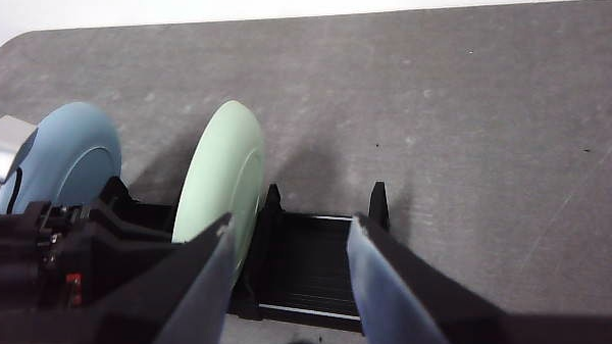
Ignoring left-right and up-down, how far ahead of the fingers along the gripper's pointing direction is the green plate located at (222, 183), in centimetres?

19.9 centimetres.

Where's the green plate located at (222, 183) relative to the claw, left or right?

Left.

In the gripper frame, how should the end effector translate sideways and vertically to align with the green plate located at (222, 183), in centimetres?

5.4 centimetres to the left, 8.9 centimetres down.

